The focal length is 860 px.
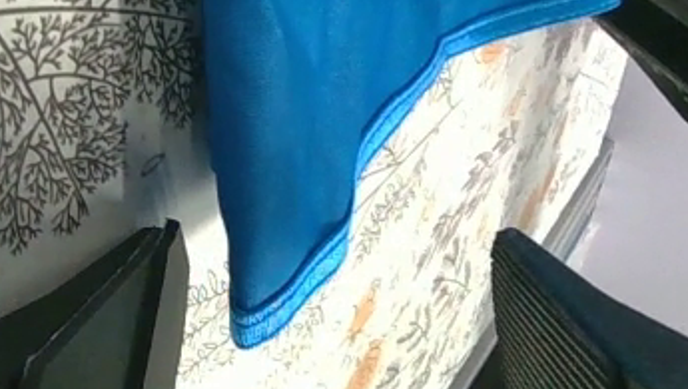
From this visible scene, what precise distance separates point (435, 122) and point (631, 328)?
182mm

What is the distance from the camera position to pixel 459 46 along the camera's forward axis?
0.23 metres

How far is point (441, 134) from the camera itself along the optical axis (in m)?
0.29

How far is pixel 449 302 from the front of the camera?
0.40m

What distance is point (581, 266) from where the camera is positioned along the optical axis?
85.8cm

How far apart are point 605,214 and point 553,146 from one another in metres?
0.36

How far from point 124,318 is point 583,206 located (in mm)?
660

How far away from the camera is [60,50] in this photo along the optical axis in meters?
0.11

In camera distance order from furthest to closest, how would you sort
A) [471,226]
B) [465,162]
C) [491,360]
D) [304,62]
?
[491,360] → [471,226] → [465,162] → [304,62]

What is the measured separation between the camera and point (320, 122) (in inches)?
5.98

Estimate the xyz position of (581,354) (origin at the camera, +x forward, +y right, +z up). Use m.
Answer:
(0.091, 0.025, -0.017)

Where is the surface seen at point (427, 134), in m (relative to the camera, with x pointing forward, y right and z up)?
(0.271, 0.027, 0.019)

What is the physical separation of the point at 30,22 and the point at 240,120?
3.7 centimetres

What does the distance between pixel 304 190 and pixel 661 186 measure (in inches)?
27.55

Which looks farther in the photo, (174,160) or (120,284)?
(174,160)

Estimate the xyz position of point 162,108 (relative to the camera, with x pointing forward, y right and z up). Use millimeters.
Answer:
(139, -30, 14)

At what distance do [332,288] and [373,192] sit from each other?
30 millimetres

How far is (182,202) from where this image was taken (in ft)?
0.51

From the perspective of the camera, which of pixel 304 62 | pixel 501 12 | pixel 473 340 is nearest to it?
pixel 304 62

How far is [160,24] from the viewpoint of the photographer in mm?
130

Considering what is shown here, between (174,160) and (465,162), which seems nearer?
(174,160)

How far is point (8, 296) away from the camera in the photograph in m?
0.12

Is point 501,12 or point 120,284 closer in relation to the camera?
point 120,284
